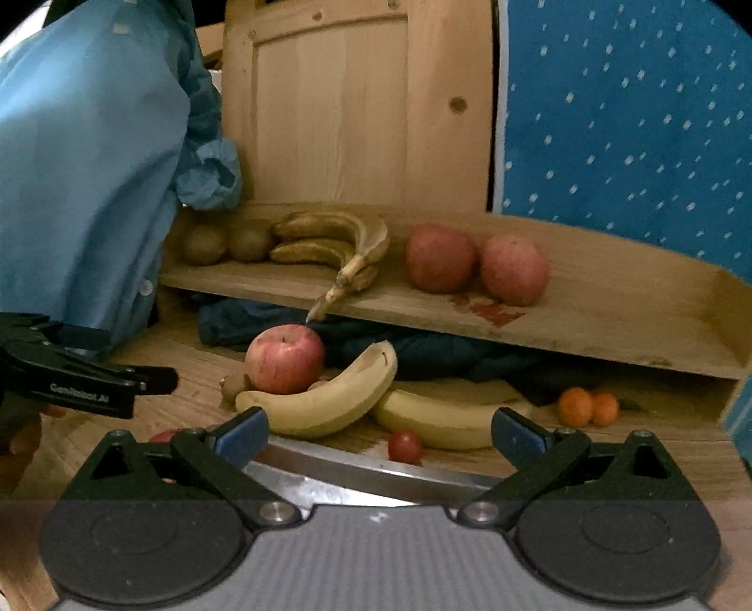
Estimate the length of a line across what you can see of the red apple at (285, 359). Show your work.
Actual size ≈ 6.5 cm
Endpoints: (245, 359), (325, 359)
Apparent size = 325 - 245 = 80 px
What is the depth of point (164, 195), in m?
0.344
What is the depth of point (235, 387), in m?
0.264
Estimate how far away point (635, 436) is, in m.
0.073
